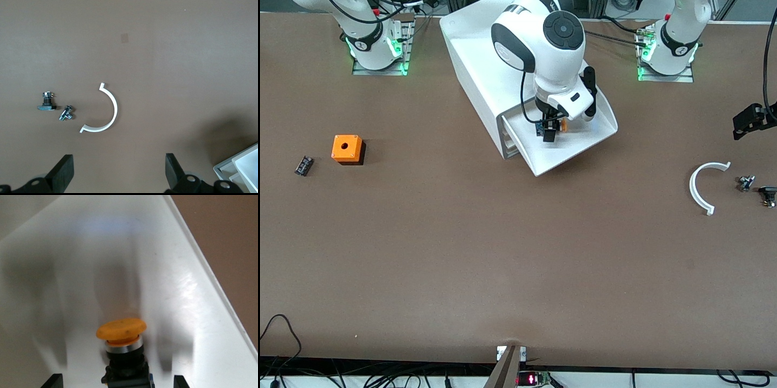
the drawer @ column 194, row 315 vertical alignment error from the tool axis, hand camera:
Up 2.2 inches.
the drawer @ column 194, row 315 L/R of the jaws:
Right.
